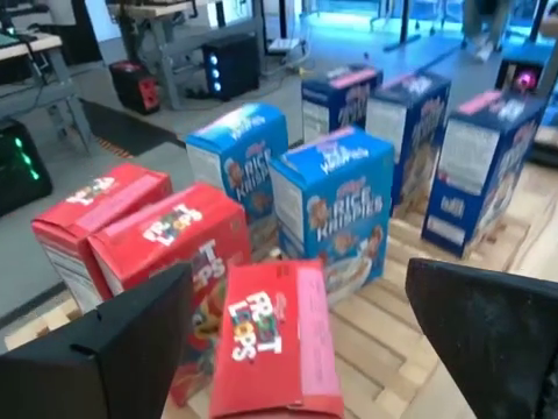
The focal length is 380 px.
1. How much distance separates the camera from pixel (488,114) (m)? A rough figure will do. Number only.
0.27
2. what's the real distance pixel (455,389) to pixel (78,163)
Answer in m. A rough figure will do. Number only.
2.72
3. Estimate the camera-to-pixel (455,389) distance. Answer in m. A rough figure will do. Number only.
0.24
